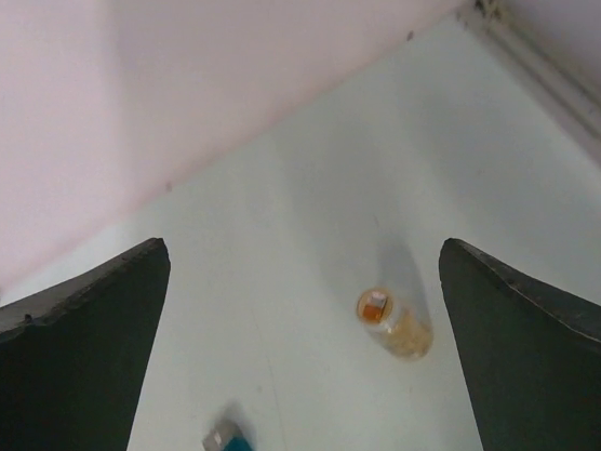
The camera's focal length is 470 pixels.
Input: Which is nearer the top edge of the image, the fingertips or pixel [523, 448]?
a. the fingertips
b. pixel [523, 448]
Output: a
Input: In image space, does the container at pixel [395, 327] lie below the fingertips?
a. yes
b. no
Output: a
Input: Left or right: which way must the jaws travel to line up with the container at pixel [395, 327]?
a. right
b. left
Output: a
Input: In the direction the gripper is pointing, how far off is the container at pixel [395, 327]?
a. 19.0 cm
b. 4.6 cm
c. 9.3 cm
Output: c
